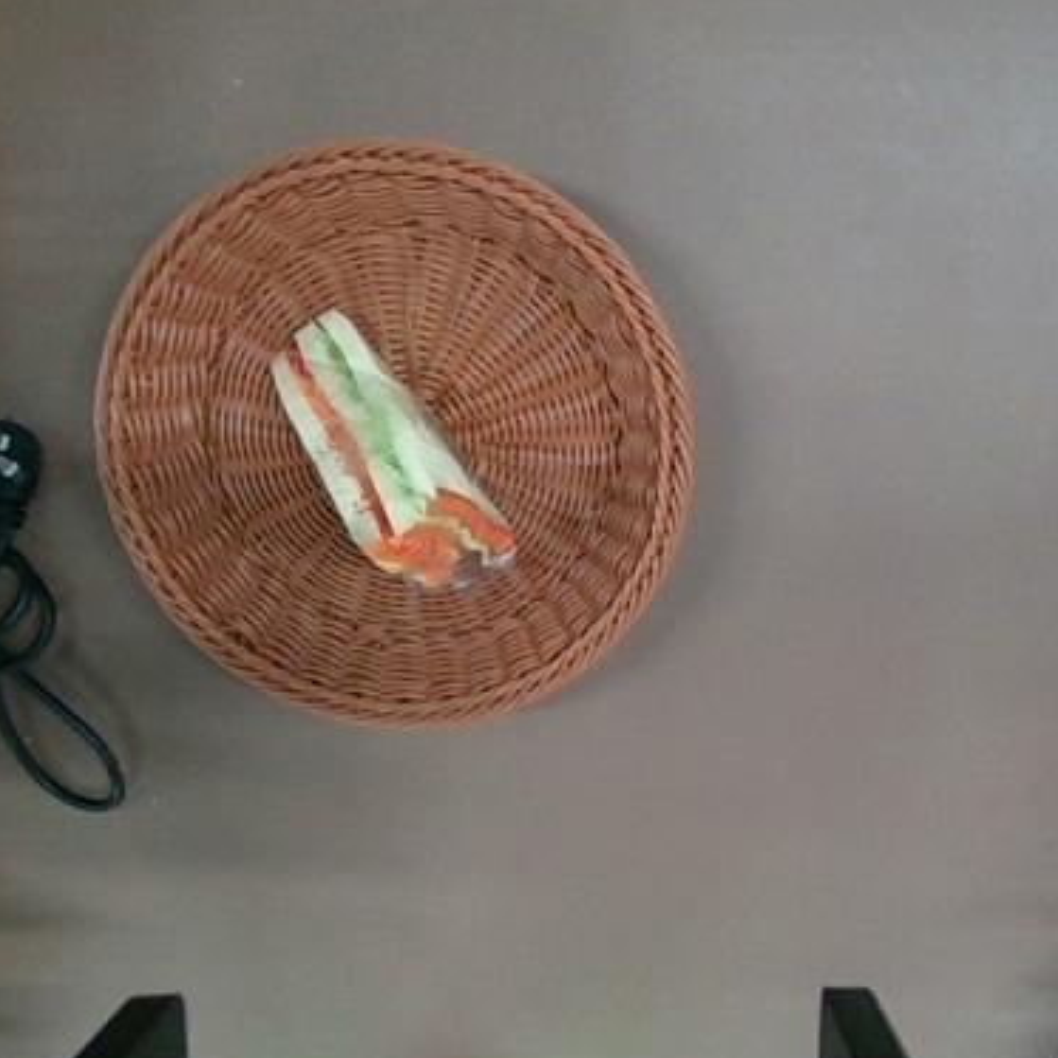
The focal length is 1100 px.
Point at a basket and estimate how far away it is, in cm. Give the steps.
Pixel: (568, 273)
Edge pixels: (97, 433), (693, 433)
Apparent size = 693 − 97 = 596 px
Real size ≈ 29.6 cm
Depth = focal length × real size ÷ apparent size = 1100 × 29.6 ÷ 596 = 54.6 cm
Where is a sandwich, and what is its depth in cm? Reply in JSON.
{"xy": [392, 449], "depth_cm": 50.0}
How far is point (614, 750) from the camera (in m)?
0.649
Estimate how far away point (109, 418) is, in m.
0.542
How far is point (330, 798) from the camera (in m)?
0.652
